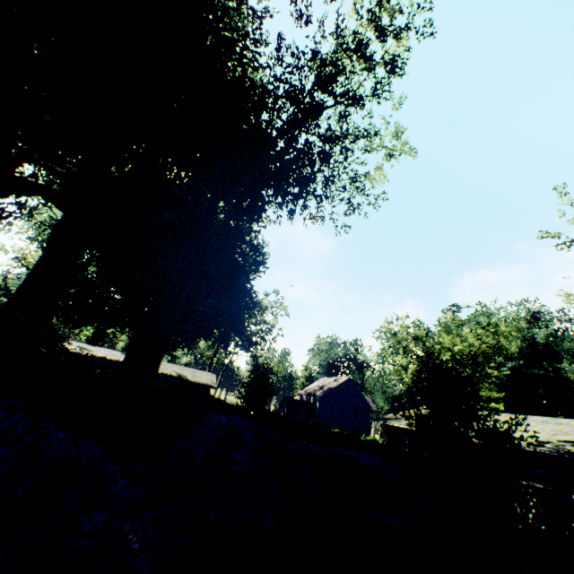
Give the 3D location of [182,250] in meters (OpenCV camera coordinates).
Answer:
(-10.90, -3.79, 29.94)

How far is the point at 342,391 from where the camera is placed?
170 ft

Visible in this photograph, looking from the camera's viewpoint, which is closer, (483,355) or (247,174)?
(247,174)

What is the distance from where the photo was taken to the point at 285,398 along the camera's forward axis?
165 ft

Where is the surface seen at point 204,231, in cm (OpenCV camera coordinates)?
(-351, -236, 1227)

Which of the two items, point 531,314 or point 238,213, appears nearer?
point 238,213

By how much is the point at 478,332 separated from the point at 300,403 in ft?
98.2

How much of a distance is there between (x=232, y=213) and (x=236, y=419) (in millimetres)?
19396

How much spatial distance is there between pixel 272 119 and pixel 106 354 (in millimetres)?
41552

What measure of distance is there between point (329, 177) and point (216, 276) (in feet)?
64.9

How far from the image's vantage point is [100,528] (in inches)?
188

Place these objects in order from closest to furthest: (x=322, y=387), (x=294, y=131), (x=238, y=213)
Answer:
(x=294, y=131) < (x=238, y=213) < (x=322, y=387)

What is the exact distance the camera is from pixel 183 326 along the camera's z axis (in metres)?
40.0

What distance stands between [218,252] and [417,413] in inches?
969

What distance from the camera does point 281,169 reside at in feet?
66.8

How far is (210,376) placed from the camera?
45.2 m

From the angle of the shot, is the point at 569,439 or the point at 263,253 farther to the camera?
the point at 263,253

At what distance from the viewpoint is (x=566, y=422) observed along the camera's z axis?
18.0 metres

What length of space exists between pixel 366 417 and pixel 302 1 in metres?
55.6

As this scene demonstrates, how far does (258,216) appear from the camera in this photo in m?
24.2

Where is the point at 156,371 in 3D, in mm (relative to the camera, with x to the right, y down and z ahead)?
(-4348, 2824, 9562)

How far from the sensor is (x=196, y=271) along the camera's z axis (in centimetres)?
3017

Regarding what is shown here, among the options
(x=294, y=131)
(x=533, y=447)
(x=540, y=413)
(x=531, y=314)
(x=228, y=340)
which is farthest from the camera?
(x=540, y=413)
